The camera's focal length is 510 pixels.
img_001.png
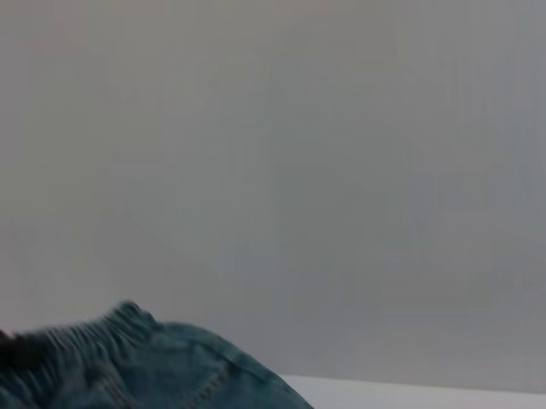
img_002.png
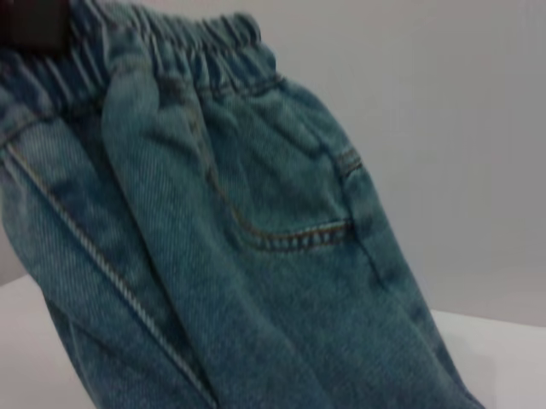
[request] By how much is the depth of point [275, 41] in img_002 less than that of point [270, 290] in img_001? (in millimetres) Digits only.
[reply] 78
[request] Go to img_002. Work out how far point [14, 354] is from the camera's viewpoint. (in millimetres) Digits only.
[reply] 490
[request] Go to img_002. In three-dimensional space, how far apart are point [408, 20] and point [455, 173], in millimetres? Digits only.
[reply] 108
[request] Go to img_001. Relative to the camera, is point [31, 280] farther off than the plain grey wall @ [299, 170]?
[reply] Yes.
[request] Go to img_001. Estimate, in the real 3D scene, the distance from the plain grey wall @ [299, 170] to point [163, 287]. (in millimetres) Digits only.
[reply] 218
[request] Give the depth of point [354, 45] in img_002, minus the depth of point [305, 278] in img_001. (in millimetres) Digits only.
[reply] -92
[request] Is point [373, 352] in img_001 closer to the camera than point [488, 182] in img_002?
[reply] No.
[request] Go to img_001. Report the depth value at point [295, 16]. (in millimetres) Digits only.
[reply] 400
